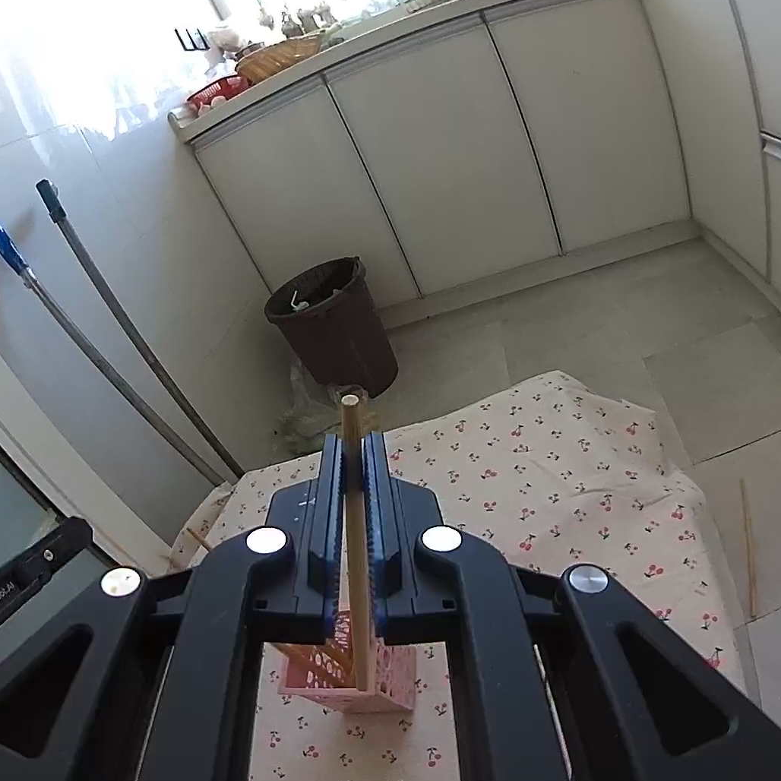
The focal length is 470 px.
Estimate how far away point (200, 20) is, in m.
1.316
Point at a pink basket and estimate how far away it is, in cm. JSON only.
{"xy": [393, 667], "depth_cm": 29.5}
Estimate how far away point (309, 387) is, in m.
1.112
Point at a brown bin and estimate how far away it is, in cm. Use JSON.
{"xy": [339, 337], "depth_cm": 103.9}
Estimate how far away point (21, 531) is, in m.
0.402
